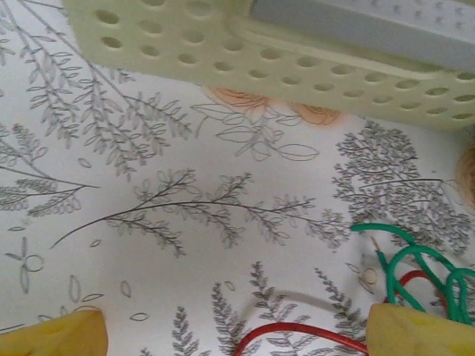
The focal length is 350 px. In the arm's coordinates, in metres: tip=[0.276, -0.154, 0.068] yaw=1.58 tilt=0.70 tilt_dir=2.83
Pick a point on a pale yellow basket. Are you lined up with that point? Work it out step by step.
Pale yellow basket: pixel (192, 31)
Where the gripper would land if lowered vertically: (202, 306)
Error right in the picture ≈ -0.011 m
Error up in the picture ≈ 0.094 m
Picture right, in the arm's axes = (cos(yaw), sin(yaw)) = (cos(1.58), sin(1.58)) = (-0.009, 1.000)
Picture up, in the arm's axes = (-sin(yaw), cos(yaw)) = (-1.000, -0.009)
Move = error right * picture right + error up * picture up = -0.011 * (-0.009, 1.000) + 0.094 * (-1.000, -0.009) = (-0.094, -0.012) m
Target = tip + move = (0.276, -0.154) + (-0.094, -0.012) = (0.182, -0.166) m
Length of the move = sqrt((-0.094)^2 + (-0.012)^2) = 0.095 m
Lined up (within 0.02 m)? 0.095 >= 0.02, so no
